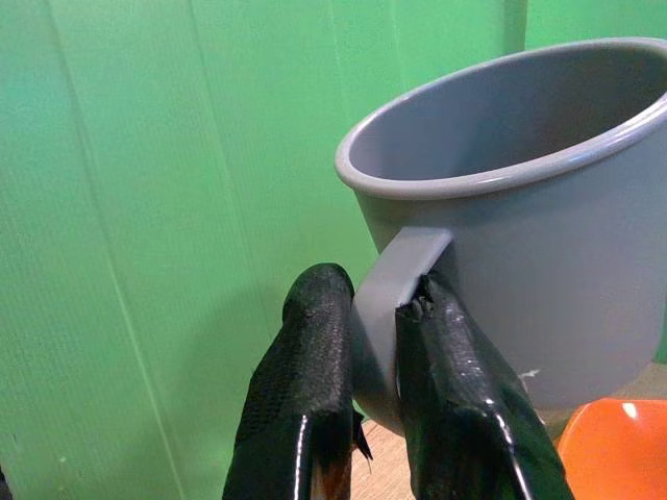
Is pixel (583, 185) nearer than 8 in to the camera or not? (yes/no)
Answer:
Yes.
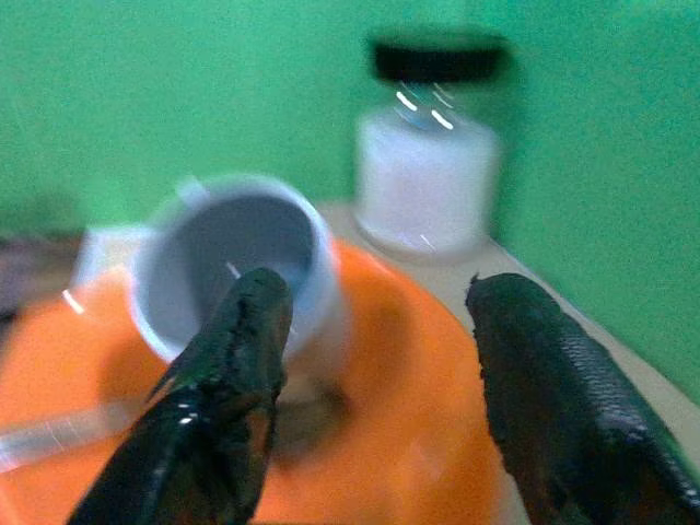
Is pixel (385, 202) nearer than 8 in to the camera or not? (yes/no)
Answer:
No.
